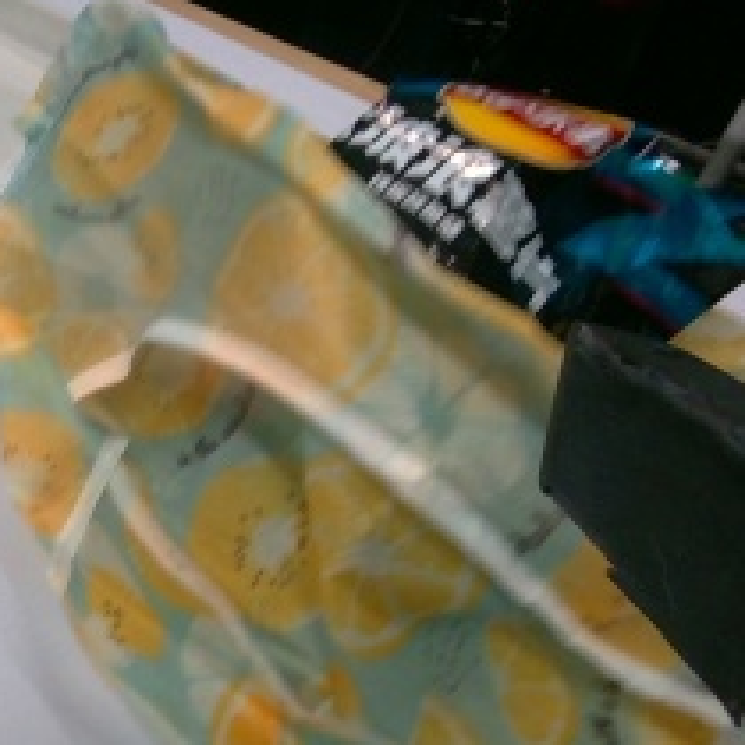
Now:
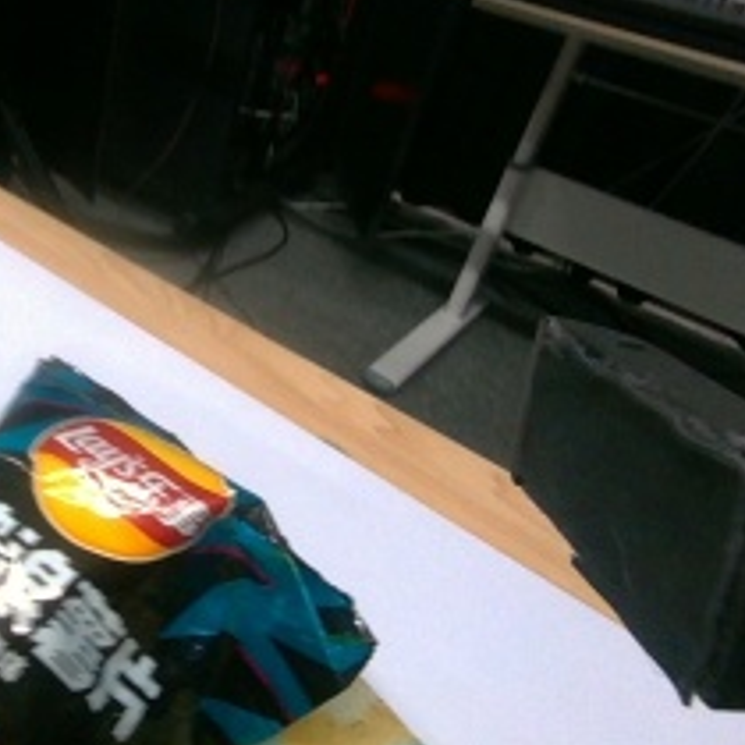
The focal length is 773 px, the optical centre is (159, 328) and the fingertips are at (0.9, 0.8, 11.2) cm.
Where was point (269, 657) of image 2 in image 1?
[652, 282]
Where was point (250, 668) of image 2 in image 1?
[628, 299]
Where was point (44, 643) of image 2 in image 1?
[479, 213]
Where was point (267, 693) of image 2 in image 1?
[649, 314]
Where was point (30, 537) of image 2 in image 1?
[455, 141]
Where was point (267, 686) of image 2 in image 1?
[649, 308]
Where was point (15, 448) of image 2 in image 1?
[426, 90]
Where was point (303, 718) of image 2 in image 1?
[691, 324]
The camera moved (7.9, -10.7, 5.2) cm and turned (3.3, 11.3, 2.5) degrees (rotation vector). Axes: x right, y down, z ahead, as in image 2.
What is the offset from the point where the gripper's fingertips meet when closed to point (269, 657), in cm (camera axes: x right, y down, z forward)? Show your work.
In image 1: (652, 282)
Lens distortion: small
Without the rotation = (652, 282) rotated by (-3.3, -11.3, -2.5) degrees = (457, 313)
Disparity in y = 313 − 657 = -344 px
Pixels from centre = 313 − 328 = -15 px
Depth = (focal length × move down − pixels from centre × move ahead) ÷ disparity = (773 × (-10.7) − (-15) × 5.2) ÷ (-344) = (-8271.1 − (-78)) ÷ (-344) = -8193.1 ÷ (-344) = 23.8 cm
Right of the camera = (x − centre x) × depth ÷ focal length = (269 − 159) × 23.8 ÷ 773 = 3.4 cm
Down from the camera = (y − centre y) × depth ÷ focal length = (657 − 328) × 23.8 ÷ 773 = 10.1 cm
Offset = (right, down, depth) − fingertips = (3.4, 10.1, 23.8) − (0.9, 0.8, 11.2) = (2.5, 9.3, 12.6) cm
Would closing now pinch that exact spot? no
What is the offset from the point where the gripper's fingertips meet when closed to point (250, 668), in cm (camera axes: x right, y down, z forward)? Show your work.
In image 1: (628, 299)
Lens distortion: small
Without the rotation = (628, 299) rotated by (-3.3, -11.3, -2.5) degrees = (439, 329)
Disparity in y = 329 − 668 = -339 px
Pixels from centre = 329 − 328 = 1 px
Depth = (focal length × move down − pixels from centre × move ahead) ÷ disparity = (773 × (-10.7) − 1 × 5.2) ÷ (-339) = (-8271.1 − 5.2) ÷ (-339) = -8276.3 ÷ (-339) = 24.4 cm
Right of the camera = (x − centre x) × depth ÷ focal length = (250 − 159) × 24.4 ÷ 773 = 2.9 cm
Down from the camera = (y − centre y) × depth ÷ focal length = (668 − 328) × 24.4 ÷ 773 = 10.7 cm
Offset = (right, down, depth) − fingertips = (2.9, 10.7, 24.4) − (0.9, 0.8, 11.2) = (2.0, 9.9, 13.2) cm
Would closing now pinch that exact spot? no
